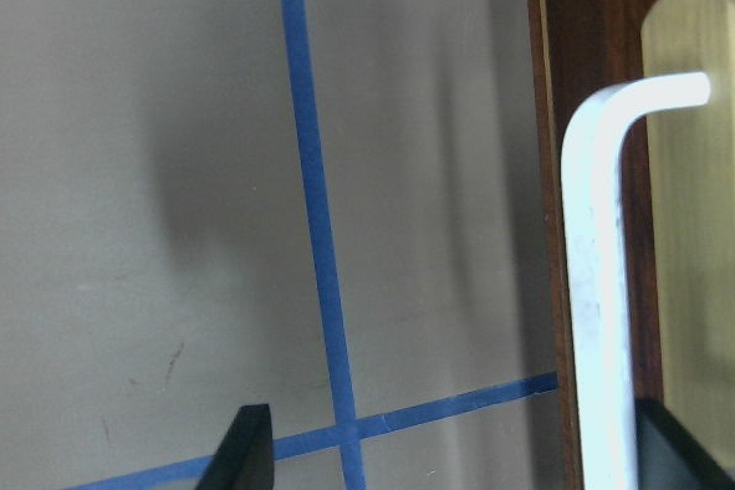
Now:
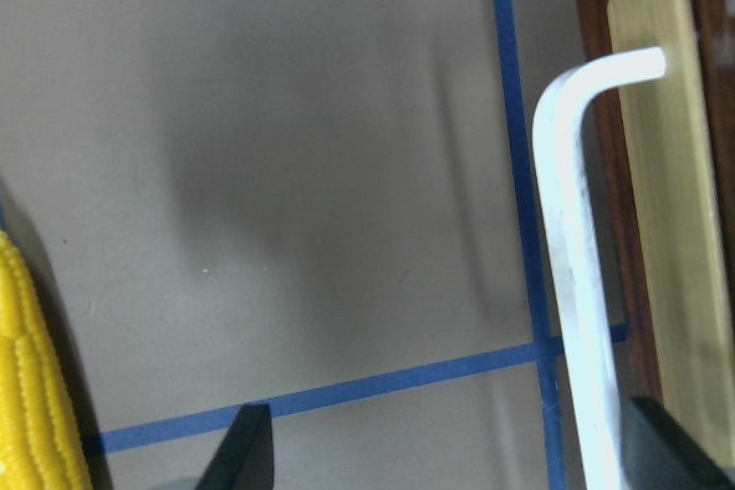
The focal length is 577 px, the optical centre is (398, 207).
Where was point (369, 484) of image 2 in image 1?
out of view
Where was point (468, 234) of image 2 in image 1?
[258, 306]
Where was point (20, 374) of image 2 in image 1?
out of view
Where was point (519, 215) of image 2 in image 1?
[319, 284]
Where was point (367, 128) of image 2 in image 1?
[132, 188]
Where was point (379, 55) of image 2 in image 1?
[147, 104]
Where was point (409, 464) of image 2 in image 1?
out of view
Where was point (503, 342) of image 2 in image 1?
[300, 425]
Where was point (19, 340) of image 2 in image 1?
out of view
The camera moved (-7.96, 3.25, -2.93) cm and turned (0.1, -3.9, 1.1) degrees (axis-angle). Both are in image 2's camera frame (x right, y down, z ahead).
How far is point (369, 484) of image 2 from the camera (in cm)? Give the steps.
Match in image 1: out of view, so can't triangulate
Depth by eye ≈ 28.9 cm
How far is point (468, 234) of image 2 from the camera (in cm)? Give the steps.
Match in image 1: (258, 306)
Lens distortion: small
Corrected for the turn = (258, 306) rotated by (-0.1, 3.9, -1.1) degrees = (301, 308)
Parallax in x = 301 − 468 = -167 px
Pixels from centre = 301 − 398 = -97 px
Depth = (focal length × move right − pixels from centre × move ahead) / parallax = (577 × (-7.96) − (-97) × (-2.93)) / (-167) = (-4592.92 − 284.21) / (-167) = -4877.13 / (-167) = 29.2 cm
